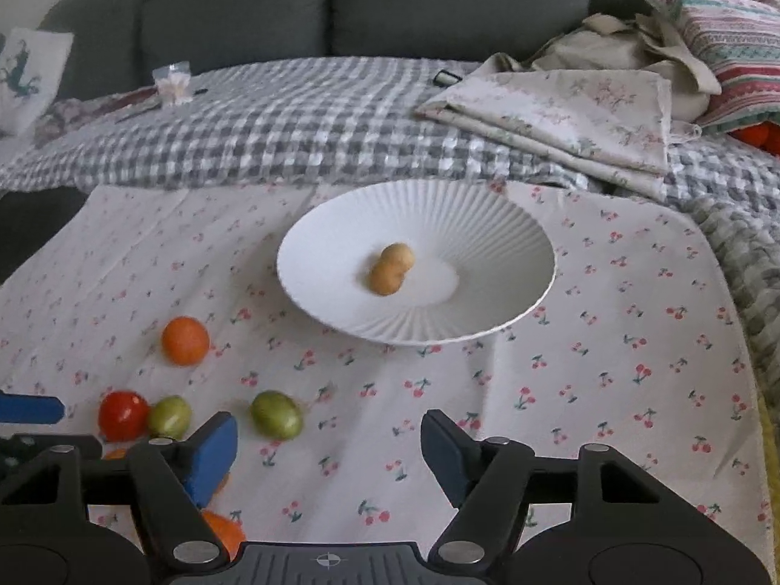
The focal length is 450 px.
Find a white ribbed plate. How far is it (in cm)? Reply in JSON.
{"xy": [511, 250], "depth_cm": 34.5}
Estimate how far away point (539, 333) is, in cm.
30.5
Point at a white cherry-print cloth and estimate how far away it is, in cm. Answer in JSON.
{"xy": [602, 317], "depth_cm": 29.9}
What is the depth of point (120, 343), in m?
0.370
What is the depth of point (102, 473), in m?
0.078
